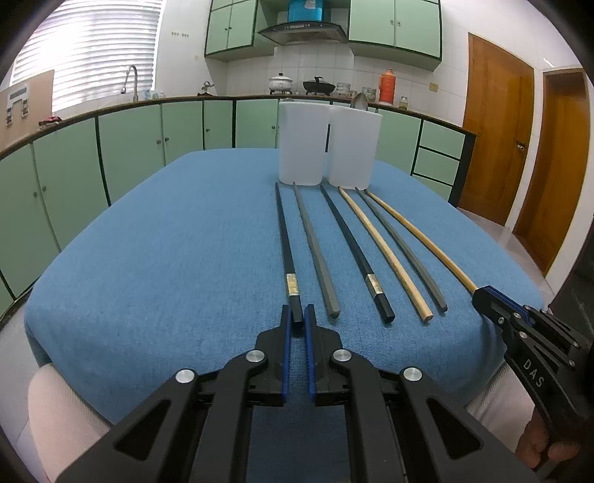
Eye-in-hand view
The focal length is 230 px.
(1) Could you work out the distance between the spot at (459, 194) and the spot at (175, 230) in cm?
Solution: 200.4 centimeters
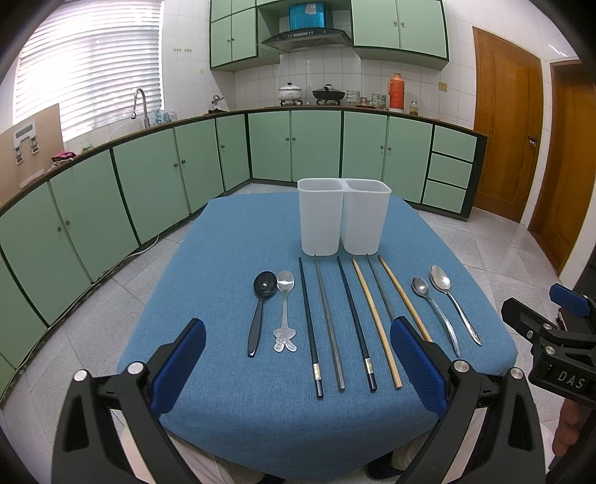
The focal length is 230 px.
(2) Could you work out the distance between the spot at (232, 319) and the spot at (215, 337) in cm?
Solution: 3.7 centimeters
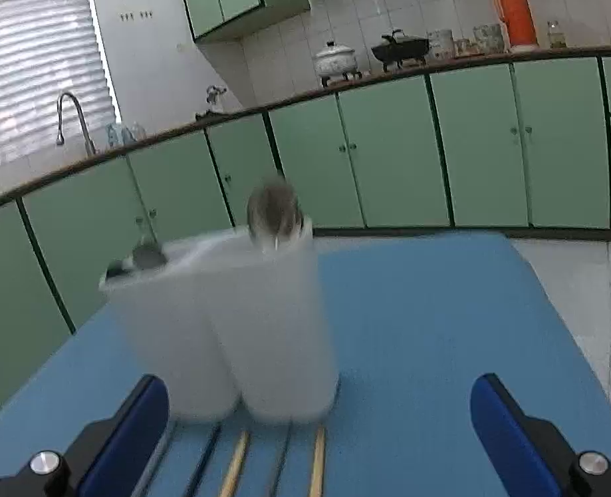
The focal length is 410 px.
(3) Could you work out the distance between the spot at (473, 3) and the spot at (419, 229) in cm?
Solution: 125.7 centimeters
